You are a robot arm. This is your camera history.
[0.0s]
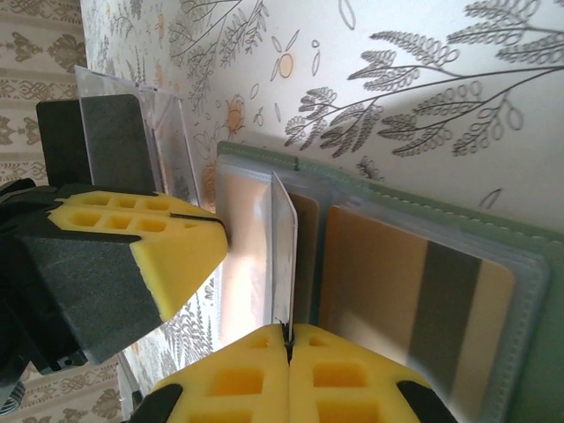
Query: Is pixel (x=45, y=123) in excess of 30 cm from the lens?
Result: No.
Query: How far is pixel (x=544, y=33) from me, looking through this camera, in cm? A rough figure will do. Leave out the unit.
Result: 7
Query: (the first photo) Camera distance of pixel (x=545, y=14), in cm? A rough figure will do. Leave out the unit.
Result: 7
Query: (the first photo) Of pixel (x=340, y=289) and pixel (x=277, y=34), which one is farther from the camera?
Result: pixel (x=277, y=34)
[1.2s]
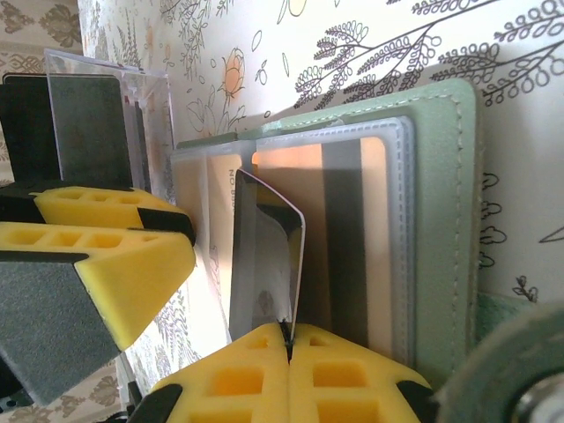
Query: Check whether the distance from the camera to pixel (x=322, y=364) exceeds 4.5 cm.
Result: Yes.
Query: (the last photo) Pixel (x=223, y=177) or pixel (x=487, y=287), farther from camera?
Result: pixel (x=223, y=177)
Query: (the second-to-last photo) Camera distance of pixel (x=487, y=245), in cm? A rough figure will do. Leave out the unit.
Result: 8
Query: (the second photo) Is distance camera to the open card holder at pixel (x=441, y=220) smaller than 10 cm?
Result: Yes.
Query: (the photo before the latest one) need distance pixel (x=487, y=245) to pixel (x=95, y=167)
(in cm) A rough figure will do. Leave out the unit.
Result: 18
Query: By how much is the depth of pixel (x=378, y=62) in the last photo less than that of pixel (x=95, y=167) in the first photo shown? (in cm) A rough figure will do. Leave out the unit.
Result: 10
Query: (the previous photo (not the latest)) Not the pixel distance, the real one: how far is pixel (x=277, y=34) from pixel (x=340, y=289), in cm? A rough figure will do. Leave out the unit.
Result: 10
